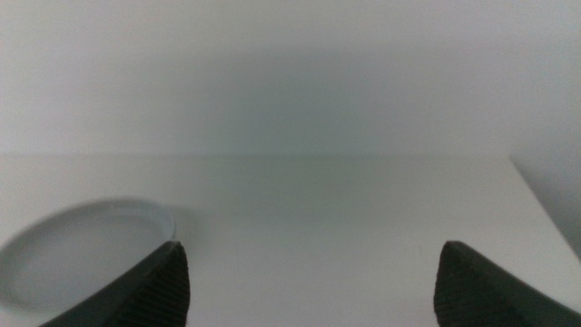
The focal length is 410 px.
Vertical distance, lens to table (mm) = 289
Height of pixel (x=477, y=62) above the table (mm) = 135
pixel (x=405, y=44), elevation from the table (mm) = 162
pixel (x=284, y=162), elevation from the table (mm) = 0
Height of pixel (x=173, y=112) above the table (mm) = 63
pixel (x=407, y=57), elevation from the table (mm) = 143
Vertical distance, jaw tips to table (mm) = 206
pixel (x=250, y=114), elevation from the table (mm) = 60
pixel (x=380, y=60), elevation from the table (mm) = 141
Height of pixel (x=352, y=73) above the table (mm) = 122
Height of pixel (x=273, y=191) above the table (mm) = 0
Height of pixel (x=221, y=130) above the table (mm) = 32
